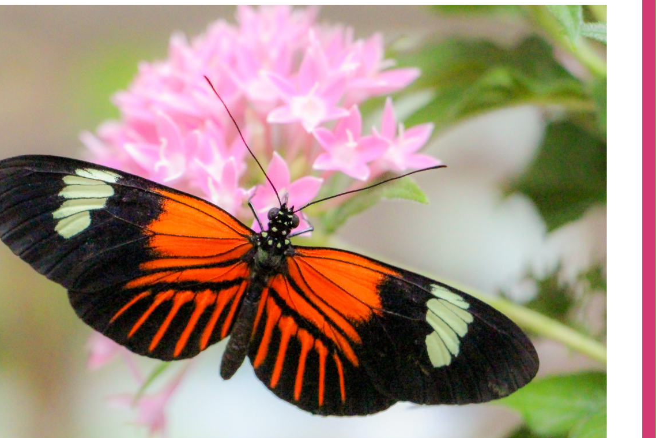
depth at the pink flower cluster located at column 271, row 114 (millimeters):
108
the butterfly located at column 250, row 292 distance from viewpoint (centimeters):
10.8
